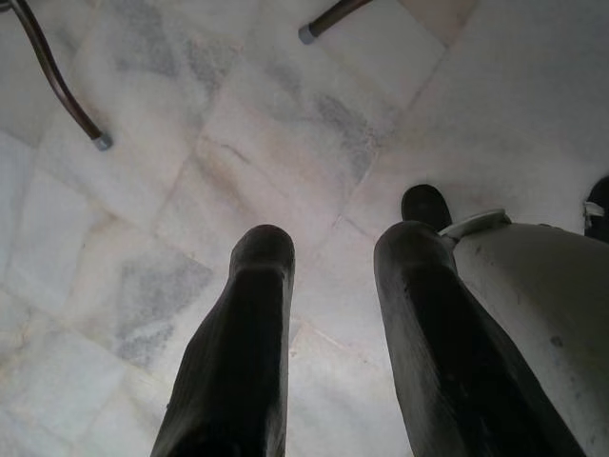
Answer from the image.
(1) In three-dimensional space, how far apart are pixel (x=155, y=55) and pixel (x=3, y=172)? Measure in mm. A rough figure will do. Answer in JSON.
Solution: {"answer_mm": 374}
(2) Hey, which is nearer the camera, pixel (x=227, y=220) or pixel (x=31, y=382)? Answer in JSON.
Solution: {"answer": "pixel (x=227, y=220)"}
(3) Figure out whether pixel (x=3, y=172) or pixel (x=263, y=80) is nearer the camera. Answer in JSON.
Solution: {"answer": "pixel (x=263, y=80)"}
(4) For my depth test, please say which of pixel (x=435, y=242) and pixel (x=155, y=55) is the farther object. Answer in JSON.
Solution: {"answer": "pixel (x=155, y=55)"}
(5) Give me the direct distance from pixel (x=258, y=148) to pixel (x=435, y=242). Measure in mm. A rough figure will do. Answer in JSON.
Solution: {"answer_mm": 567}
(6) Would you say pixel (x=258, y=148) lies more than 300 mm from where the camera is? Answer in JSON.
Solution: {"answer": true}
